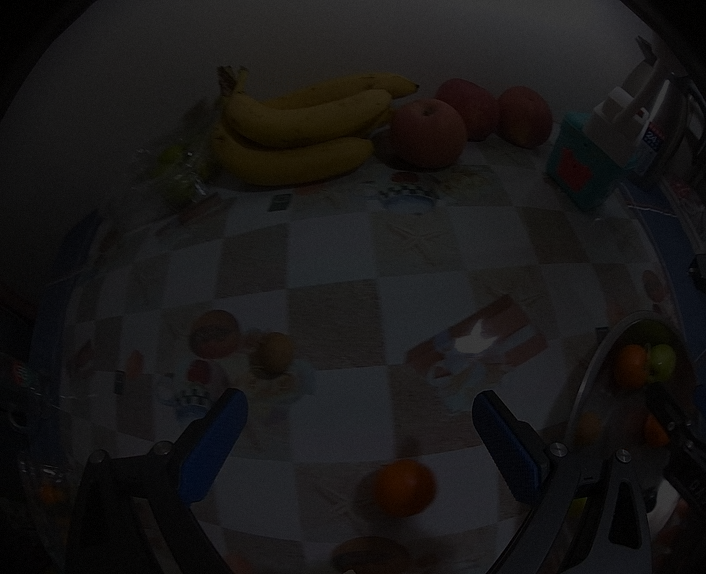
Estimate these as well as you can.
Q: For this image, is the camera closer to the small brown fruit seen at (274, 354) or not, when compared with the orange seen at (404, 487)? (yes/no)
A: no
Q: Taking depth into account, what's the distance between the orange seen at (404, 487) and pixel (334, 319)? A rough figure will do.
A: 0.12 m
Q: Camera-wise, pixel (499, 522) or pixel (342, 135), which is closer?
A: pixel (499, 522)
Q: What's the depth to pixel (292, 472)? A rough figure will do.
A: 0.15 m
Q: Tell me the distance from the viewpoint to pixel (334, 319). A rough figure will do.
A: 0.19 m
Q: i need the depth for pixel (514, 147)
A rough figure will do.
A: 0.24 m
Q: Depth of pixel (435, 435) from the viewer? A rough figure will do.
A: 0.15 m
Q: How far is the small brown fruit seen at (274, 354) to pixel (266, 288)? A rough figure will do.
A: 0.06 m
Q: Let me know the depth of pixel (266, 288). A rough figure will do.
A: 0.20 m
